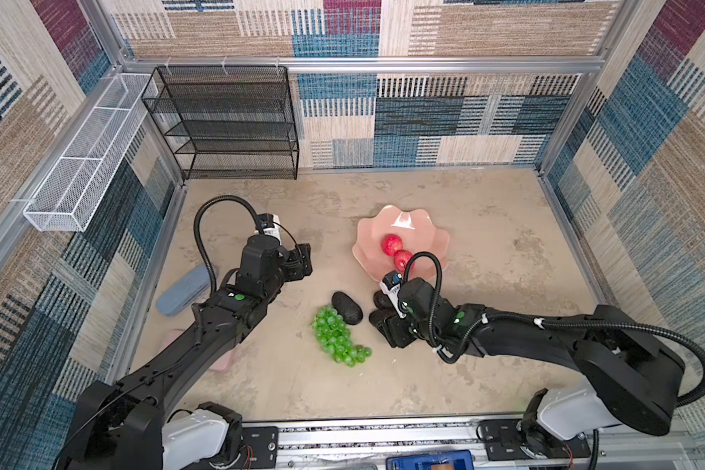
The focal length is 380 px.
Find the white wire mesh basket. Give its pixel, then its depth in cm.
(65, 197), 71.8 cm
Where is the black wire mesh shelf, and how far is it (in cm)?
(222, 122), 112.3 cm
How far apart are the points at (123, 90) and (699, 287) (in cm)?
132.1
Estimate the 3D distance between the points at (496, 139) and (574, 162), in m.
0.229
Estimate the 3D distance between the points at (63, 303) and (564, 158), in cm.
134.7
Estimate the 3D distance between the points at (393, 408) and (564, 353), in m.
0.425
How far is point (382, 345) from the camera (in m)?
0.881
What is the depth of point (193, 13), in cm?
87.2
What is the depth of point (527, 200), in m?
1.162
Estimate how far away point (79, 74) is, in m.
0.824
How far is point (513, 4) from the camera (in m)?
0.872
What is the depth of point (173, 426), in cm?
55.0
